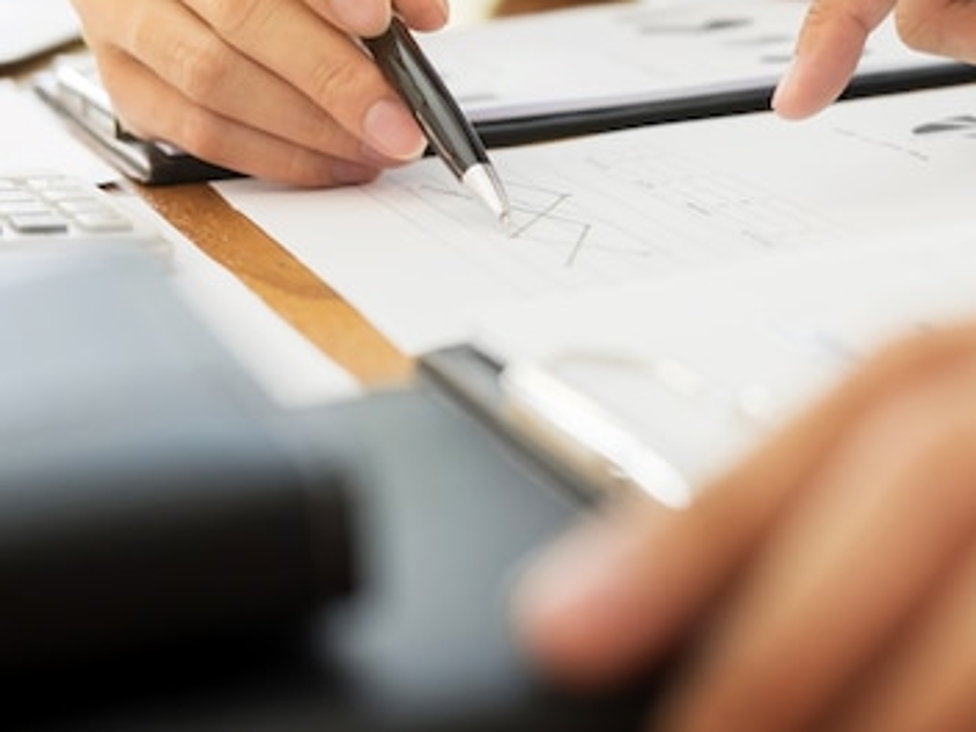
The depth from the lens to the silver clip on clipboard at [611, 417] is 41.6 cm.
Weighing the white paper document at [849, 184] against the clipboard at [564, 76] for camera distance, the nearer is the white paper document.
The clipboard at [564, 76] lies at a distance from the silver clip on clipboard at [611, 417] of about 26.4 cm.
